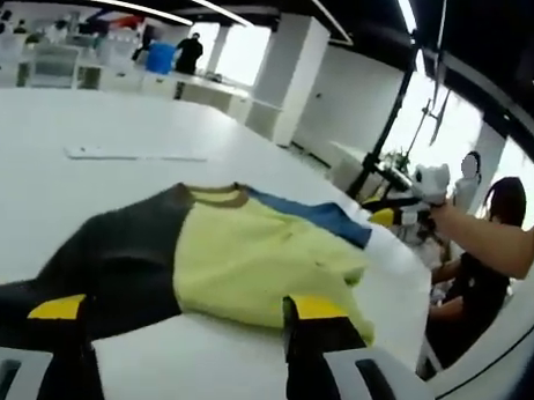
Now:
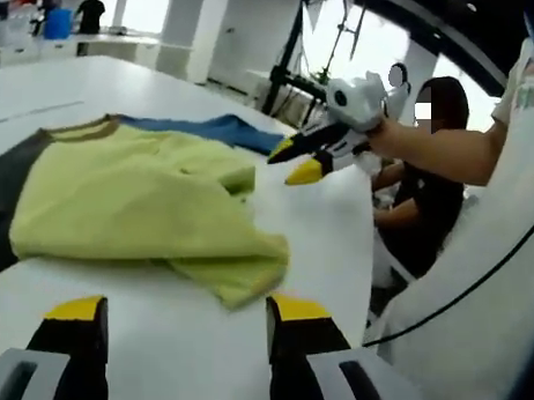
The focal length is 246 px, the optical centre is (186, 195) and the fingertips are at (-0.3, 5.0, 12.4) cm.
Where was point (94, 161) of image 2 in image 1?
[239, 233]
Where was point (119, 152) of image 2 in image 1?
[259, 229]
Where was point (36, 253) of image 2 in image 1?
[199, 310]
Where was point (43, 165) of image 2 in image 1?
[192, 225]
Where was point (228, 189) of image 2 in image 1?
[346, 281]
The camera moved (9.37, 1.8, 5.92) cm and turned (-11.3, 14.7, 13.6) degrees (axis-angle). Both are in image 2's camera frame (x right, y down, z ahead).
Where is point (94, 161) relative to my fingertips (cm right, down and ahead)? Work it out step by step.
Same point in image 1: (239, 233)
Lens distortion: too large to triangulate
Depth by eye: about 27.0 cm
Right of the camera: about -10.7 cm
Down from the camera: about -4.0 cm
Offset = (right, down, depth) - fingertips = (-10.7, -4.0, 27.0) - (-0.3, 5.0, 12.4) = (-10.4, -9.0, 14.6) cm
If I closed now, would that point be between the fingertips? no
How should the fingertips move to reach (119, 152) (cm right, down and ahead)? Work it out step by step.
Same point in image 1: (259, 229)
Lens distortion: small
With the camera's turn undone = (259, 229) rotated by (11.3, -14.7, -13.6) degrees = (194, 170)
Shift in x = 194 - 119 = 75 px
Pixels from centre = 194 - 186 = 8 px
Depth = (focal length * move right - pixels from centre * move ahead) / shift = (246 * 9.37 - 8 * 5.92) / 75 = (2305.02 - 47.36) / 75 = 2257.66 / 75 = 30.1 cm
Right of the camera: about -8.5 cm
Down from the camera: about -5.6 cm
Offset = (right, down, depth) - fingertips = (-8.5, -5.6, 30.1) - (-0.3, 5.0, 12.4) = (-8.2, -10.6, 17.7) cm
If I closed now, would that point be between the fingertips? no
